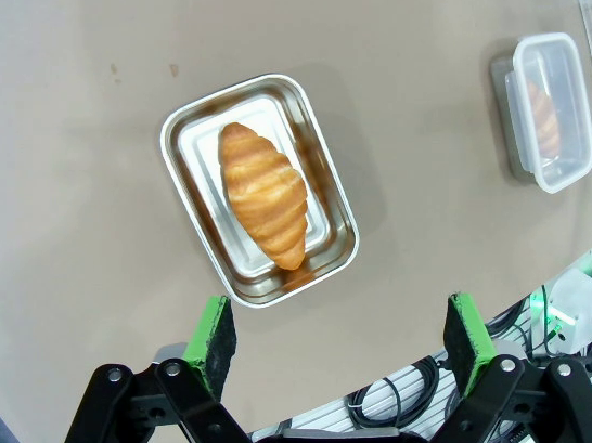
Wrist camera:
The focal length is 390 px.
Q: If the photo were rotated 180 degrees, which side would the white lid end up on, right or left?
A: left
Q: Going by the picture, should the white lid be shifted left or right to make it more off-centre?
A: right
